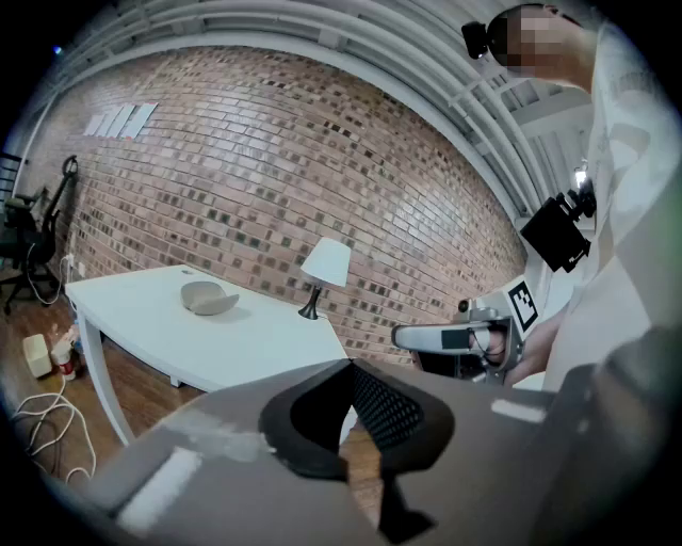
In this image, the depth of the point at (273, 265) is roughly 29.7 inches.
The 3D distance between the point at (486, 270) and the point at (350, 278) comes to 53.3 inches.
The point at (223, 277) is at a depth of 27.2 inches.
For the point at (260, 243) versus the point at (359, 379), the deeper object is the point at (260, 243).
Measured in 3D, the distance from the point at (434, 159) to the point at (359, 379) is 55.2 inches.
